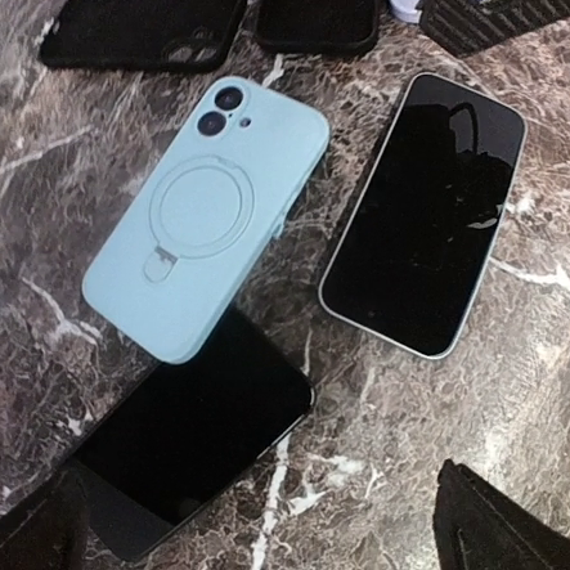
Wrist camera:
Would you be wrong to say the black phone case at (157, 26) is in neither the centre nor the right of the picture? -> no
Which side of centre, right or left, is the only one the black phone case at (157, 26) is absent from? -> right
